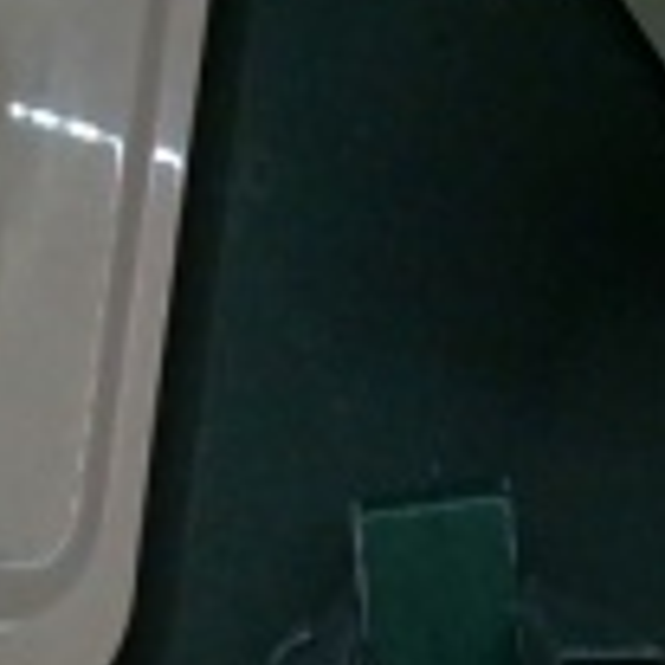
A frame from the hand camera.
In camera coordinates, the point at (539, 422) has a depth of 18.2 centimeters.
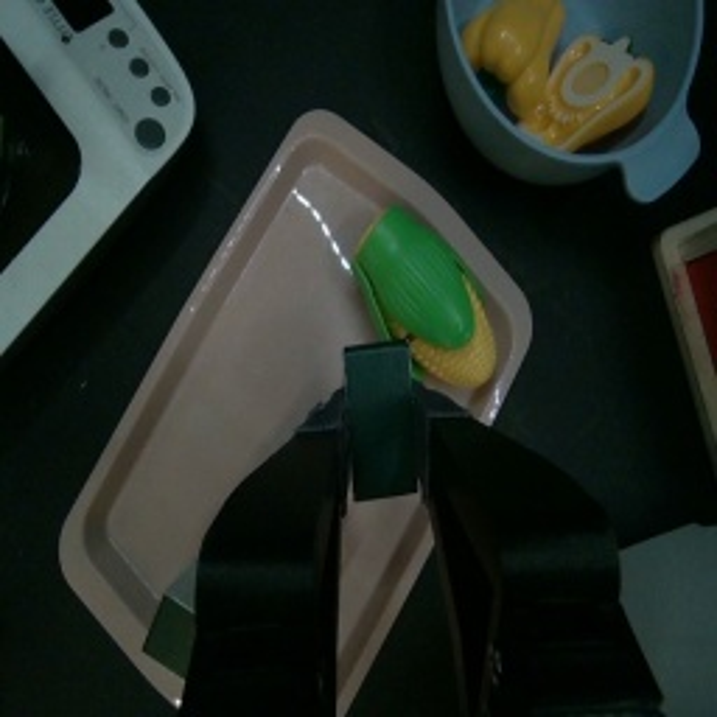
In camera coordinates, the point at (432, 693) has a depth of 21.4 centimeters.
